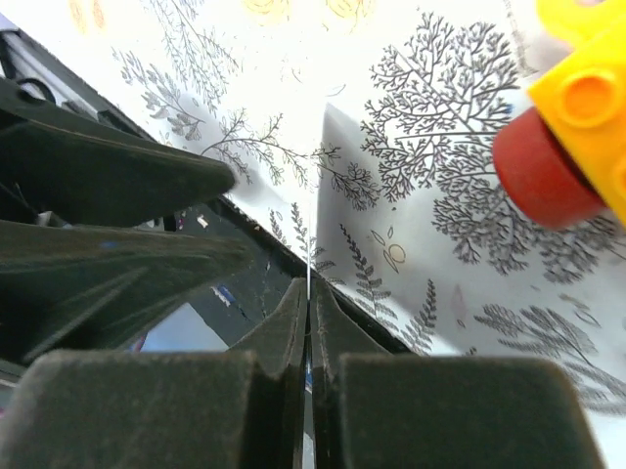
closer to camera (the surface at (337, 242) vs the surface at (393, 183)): surface at (393, 183)
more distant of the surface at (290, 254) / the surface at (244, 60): surface at (290, 254)
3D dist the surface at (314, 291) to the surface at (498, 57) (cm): 8.6
